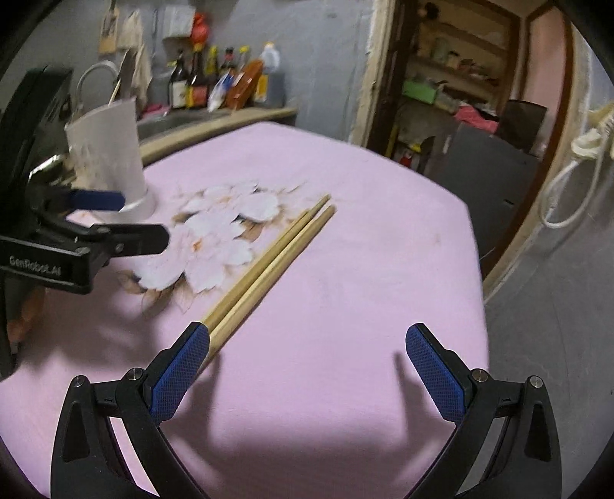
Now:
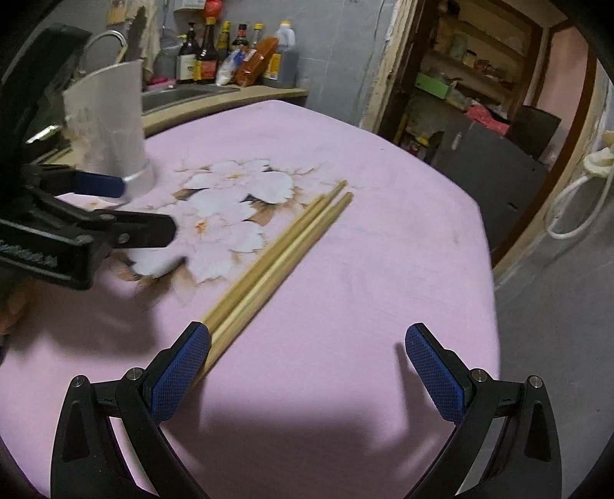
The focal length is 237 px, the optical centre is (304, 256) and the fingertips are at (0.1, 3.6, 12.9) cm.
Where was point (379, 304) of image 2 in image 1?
[363, 307]
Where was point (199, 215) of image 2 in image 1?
[195, 235]
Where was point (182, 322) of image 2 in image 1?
[183, 325]
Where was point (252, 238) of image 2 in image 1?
[243, 253]
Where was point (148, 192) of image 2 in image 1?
[149, 218]
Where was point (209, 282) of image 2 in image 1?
[205, 292]
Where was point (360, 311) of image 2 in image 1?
[344, 314]
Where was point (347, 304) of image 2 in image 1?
[331, 309]
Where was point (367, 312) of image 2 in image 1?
[351, 315]
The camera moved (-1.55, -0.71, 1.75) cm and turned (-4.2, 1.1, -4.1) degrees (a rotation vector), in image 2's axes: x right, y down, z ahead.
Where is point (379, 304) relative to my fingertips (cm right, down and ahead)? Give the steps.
In image 1: (363, 307)
Lens distortion: too large to triangulate
Depth ≈ 15.1 cm
Right of the camera ≈ 5.1 cm
Down from the camera ≈ 3.3 cm
From the fingertips = (right, down, depth) − fingertips = (5.1, 3.3, 15.1) − (0.1, 3.6, 12.9) = (5.0, -0.3, 2.2) cm
Would closing now pinch that exact spot? no
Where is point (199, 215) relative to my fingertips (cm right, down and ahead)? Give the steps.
In image 1: (195, 235)
Lens distortion: small
Corrected for the turn = (195, 235) rotated by (4.2, -1.1, 4.1) degrees = (191, 209)
Disparity in x = 191 − 199 = -8 px, too small to triangulate
Depth ≈ 17.3 cm
Right of the camera ≈ -8.3 cm
Down from the camera ≈ -3.2 cm
From the fingertips = (right, down, depth) − fingertips = (-8.3, -3.2, 17.3) − (0.1, 3.6, 12.9) = (-8.4, -6.8, 4.4) cm
Would closing now pinch that exact spot? no
